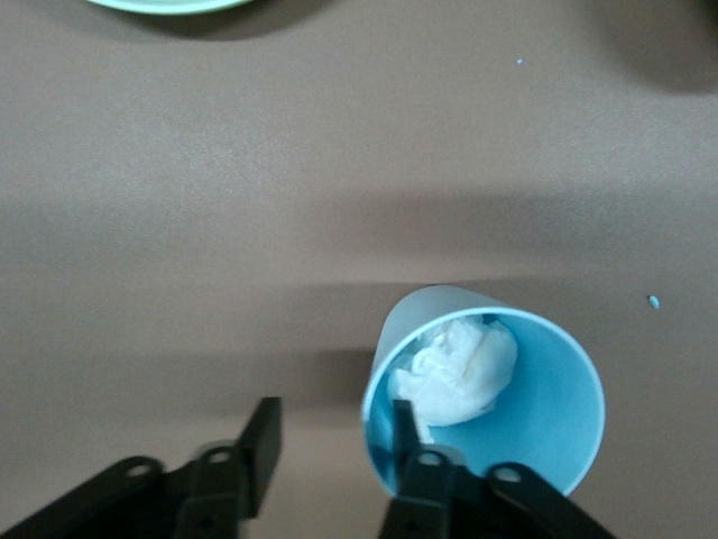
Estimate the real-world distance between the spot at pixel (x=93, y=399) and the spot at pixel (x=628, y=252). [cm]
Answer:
27.8 centimetres
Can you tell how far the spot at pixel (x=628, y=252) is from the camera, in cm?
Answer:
21.0 centimetres
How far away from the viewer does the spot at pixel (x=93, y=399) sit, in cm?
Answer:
22.2 centimetres
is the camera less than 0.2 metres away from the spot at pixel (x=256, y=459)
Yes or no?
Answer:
Yes
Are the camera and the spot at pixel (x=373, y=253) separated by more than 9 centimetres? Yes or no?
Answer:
Yes
